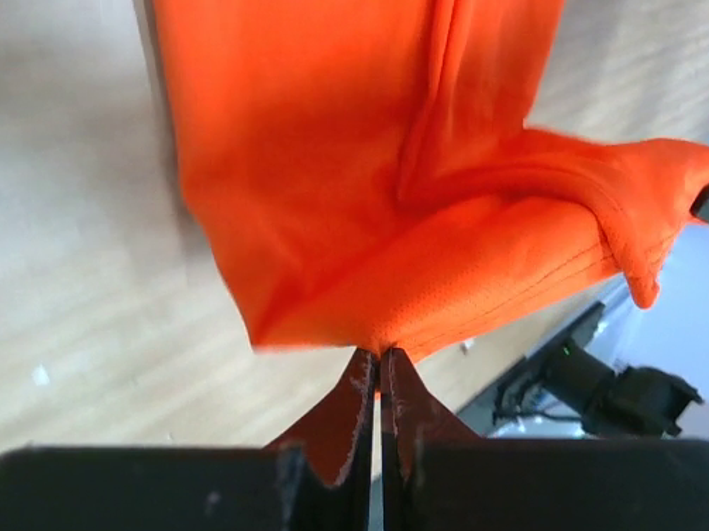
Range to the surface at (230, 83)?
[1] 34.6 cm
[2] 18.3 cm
2
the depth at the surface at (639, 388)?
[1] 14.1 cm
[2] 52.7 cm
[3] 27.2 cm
2
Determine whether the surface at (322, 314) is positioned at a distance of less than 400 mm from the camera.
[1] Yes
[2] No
1
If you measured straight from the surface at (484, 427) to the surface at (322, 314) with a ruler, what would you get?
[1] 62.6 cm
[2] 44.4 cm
2
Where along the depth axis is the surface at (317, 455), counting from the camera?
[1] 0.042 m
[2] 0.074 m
2
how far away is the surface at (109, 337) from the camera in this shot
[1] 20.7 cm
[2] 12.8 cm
1
